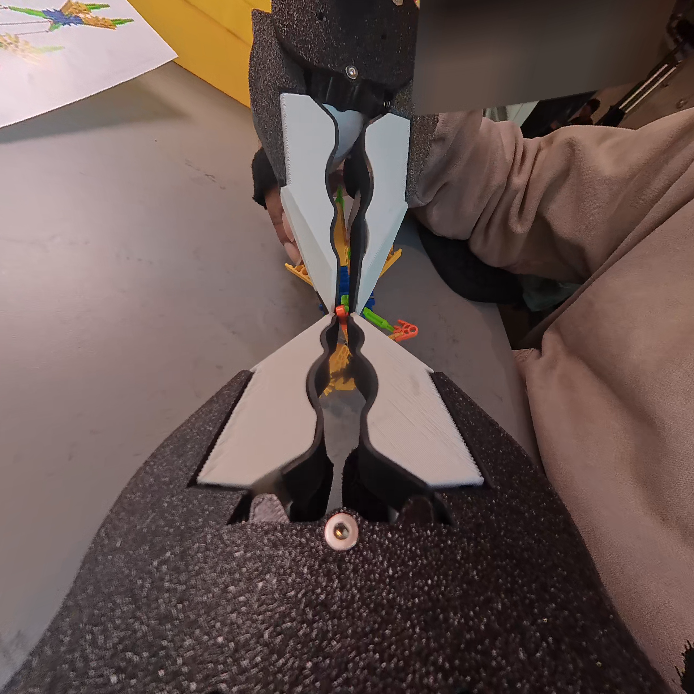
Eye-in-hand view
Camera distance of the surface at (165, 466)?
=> 2.6 inches
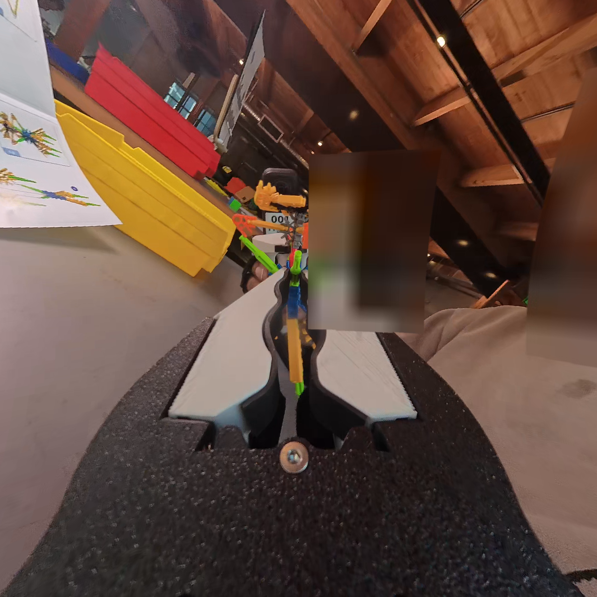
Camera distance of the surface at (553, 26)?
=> 79.5 inches
